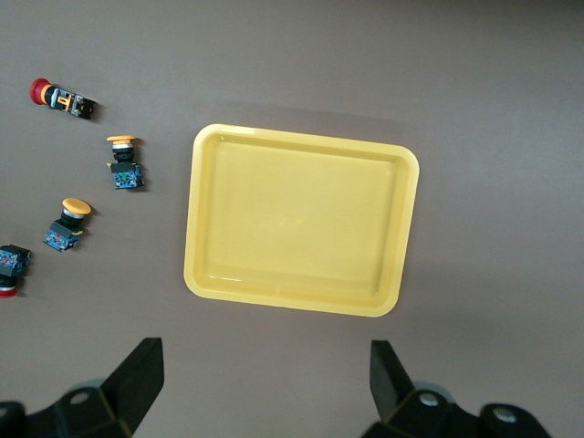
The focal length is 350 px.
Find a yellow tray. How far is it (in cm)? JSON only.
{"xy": [301, 216], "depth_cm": 55.7}
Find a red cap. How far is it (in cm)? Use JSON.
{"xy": [37, 86], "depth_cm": 49.8}
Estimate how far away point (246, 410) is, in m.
0.608
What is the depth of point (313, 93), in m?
0.529
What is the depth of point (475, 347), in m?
0.587
